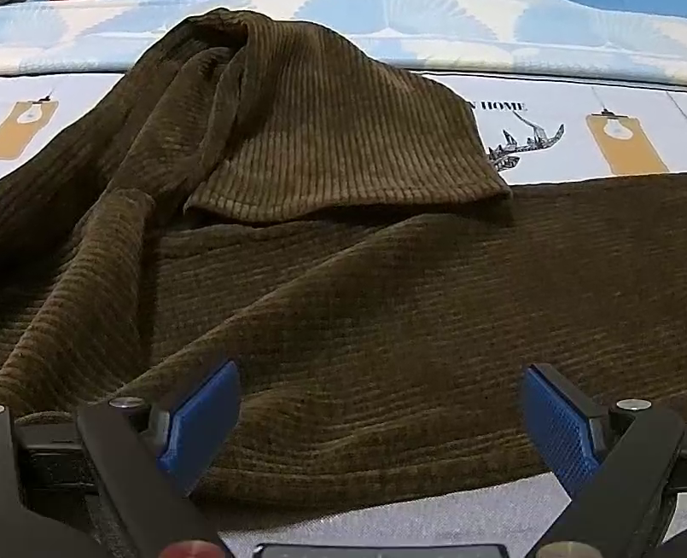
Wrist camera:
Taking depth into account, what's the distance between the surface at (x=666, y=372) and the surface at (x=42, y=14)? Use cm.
The surface at (x=42, y=14) lies at a distance from the surface at (x=666, y=372) of about 96.9 centimeters.

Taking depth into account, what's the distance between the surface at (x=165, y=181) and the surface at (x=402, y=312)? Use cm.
The surface at (x=402, y=312) lies at a distance from the surface at (x=165, y=181) of about 19.7 centimeters.

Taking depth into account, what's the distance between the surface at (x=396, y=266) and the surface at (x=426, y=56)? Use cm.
The surface at (x=426, y=56) lies at a distance from the surface at (x=396, y=266) of about 38.5 centimeters.

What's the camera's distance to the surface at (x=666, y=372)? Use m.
The surface at (x=666, y=372) appears at a camera distance of 0.350 meters.

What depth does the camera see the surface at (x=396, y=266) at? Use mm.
In this image, the depth of the surface at (x=396, y=266) is roughly 413 millimeters.

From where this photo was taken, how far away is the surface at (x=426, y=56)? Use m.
Looking through the camera, the surface at (x=426, y=56) is about 0.701 meters away.

